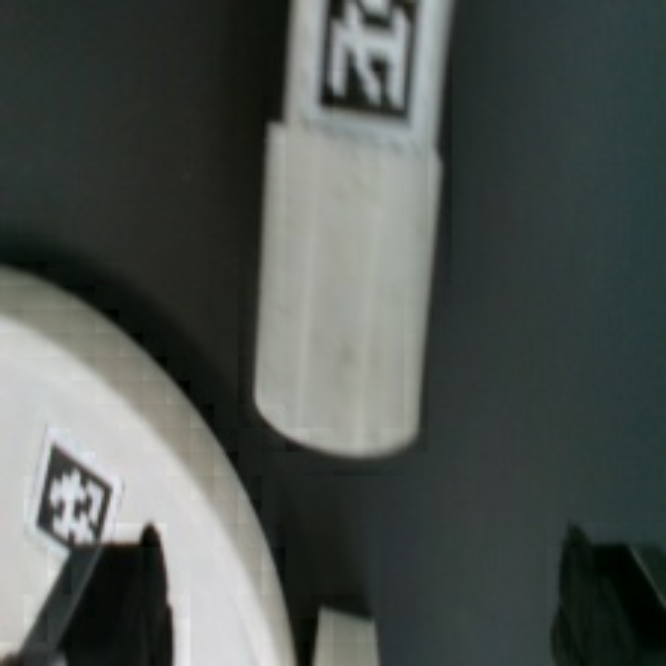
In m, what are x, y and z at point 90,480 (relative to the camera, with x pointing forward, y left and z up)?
(0.152, 0.080, -0.028)

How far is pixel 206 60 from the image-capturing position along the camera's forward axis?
13.2cm

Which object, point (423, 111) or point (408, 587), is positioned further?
point (408, 587)

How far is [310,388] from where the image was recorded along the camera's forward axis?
10.7 cm

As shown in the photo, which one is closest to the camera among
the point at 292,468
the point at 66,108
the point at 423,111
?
the point at 423,111

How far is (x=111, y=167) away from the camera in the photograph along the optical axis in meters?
0.138

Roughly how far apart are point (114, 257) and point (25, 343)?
0.089 feet

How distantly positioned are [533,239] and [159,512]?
130mm

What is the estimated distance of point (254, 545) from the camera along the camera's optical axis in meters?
0.155

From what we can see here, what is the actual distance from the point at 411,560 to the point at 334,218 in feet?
0.318

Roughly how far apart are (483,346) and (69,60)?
5.20 inches

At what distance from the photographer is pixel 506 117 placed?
0.139 m

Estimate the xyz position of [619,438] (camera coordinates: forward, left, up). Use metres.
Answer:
(0.162, -0.097, -0.022)

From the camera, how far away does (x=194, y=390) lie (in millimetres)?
153

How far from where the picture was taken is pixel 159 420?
138 millimetres

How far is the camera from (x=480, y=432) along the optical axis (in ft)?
0.526

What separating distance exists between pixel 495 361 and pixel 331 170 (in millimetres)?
81

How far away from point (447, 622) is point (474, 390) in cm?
5.4

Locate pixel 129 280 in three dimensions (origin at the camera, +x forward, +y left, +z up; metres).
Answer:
(0.145, 0.064, 0.008)

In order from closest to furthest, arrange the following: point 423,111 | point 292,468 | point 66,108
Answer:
point 423,111 < point 66,108 < point 292,468

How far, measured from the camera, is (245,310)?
14.8 cm

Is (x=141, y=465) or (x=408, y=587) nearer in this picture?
(x=141, y=465)

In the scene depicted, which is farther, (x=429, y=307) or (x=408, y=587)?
(x=408, y=587)
